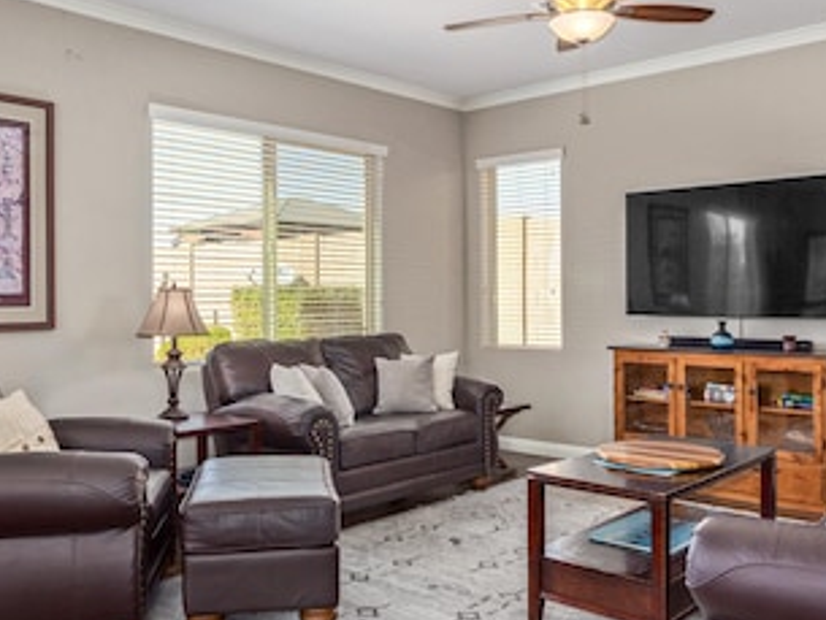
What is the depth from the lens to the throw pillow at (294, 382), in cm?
466.0
